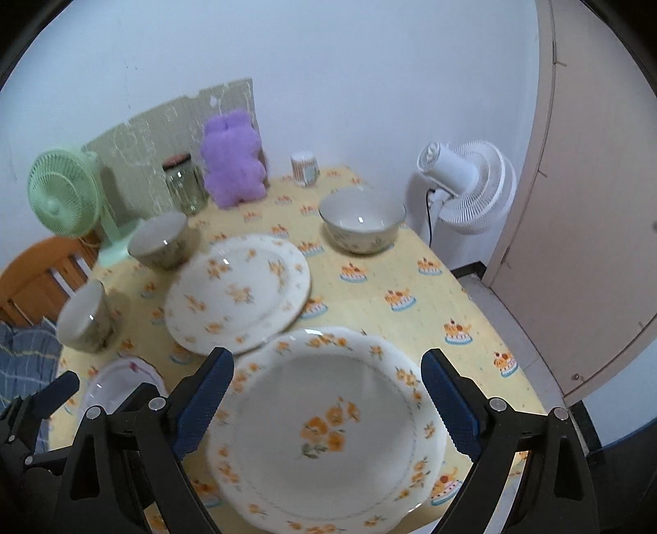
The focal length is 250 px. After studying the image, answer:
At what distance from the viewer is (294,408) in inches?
8.65

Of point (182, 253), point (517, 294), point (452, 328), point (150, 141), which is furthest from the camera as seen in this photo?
point (517, 294)

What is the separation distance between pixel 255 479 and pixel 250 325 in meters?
0.174

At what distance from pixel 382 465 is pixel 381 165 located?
729 mm

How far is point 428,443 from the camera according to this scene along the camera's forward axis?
0.611ft

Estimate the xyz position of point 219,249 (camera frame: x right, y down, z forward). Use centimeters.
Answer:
(-16.8, -5.0, 37.1)

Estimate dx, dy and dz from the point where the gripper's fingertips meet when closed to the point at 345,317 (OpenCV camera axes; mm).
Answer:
(22, 8, 179)

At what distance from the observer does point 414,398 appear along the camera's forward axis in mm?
217

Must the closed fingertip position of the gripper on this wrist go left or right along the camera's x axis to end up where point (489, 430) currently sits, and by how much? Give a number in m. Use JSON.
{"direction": "right", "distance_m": 0.049}

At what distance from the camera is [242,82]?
421 millimetres

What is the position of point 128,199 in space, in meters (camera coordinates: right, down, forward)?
(-0.534, -0.220, 0.500)

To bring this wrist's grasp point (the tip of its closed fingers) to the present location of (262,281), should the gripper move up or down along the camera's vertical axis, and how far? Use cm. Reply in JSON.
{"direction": "up", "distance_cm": 3.6}

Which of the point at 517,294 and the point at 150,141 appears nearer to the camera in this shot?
the point at 150,141

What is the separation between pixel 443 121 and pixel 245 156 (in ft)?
2.004

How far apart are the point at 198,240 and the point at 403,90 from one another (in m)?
0.650

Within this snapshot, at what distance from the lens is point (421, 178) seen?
75.4cm

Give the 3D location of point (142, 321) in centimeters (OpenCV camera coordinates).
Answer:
(-28.9, 6.3, 31.8)

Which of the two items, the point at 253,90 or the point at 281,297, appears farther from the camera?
the point at 253,90

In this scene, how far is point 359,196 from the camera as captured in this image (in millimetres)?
395

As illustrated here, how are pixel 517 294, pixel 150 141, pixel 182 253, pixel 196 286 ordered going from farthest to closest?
pixel 517 294 → pixel 150 141 → pixel 182 253 → pixel 196 286

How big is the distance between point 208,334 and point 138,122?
1.791 feet

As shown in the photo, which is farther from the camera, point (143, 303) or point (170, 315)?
point (143, 303)

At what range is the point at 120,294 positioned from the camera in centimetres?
36.1

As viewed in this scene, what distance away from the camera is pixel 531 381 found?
824mm

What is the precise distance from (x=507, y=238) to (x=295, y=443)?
1271 mm

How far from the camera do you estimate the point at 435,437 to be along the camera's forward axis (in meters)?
0.187

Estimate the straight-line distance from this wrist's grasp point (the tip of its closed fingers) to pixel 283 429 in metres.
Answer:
0.133
